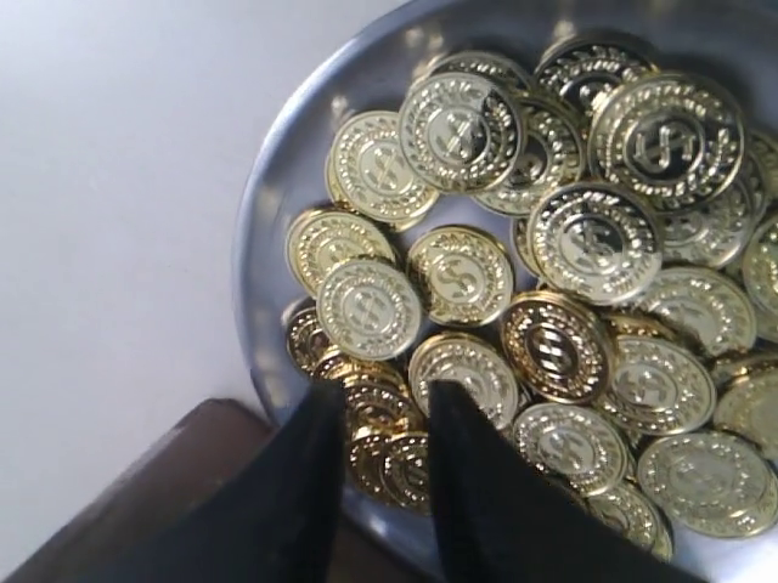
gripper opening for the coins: 0.030 m
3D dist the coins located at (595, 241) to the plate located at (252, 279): 0.107 m
